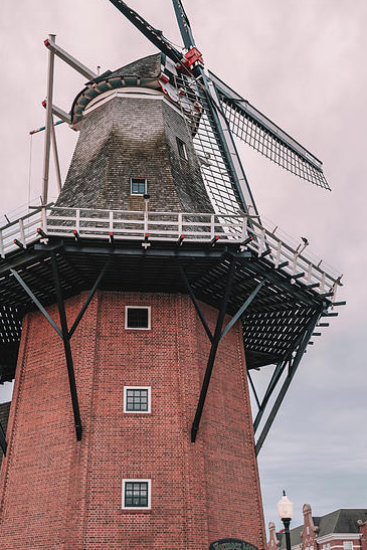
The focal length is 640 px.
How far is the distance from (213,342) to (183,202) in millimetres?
5962

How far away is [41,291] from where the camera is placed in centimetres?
2332

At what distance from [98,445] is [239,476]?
208 inches

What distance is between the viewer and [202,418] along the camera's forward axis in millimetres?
21118

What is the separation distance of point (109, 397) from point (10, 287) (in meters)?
5.37

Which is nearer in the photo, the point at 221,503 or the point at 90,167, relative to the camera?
the point at 221,503

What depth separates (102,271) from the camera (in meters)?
20.2

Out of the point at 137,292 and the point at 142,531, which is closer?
the point at 142,531

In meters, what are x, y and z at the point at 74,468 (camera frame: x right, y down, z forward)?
(-3.38, 6.01, 19.81)

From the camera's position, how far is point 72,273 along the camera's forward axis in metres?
22.0

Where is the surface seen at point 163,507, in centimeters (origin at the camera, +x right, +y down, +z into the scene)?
(-62, 710, 1948)

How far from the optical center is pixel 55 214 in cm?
2341

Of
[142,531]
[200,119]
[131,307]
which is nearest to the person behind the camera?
[142,531]

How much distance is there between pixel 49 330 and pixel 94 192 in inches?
212

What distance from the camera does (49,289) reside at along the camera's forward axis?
23090 mm

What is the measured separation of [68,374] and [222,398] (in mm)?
5855

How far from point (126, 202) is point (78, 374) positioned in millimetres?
6460

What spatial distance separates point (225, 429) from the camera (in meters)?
22.2

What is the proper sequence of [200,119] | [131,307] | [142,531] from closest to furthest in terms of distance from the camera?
1. [142,531]
2. [131,307]
3. [200,119]

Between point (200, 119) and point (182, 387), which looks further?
point (200, 119)

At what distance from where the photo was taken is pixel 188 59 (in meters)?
32.7

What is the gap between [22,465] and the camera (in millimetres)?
21649

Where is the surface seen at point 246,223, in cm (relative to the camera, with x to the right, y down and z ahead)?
(208, -169, 2109)
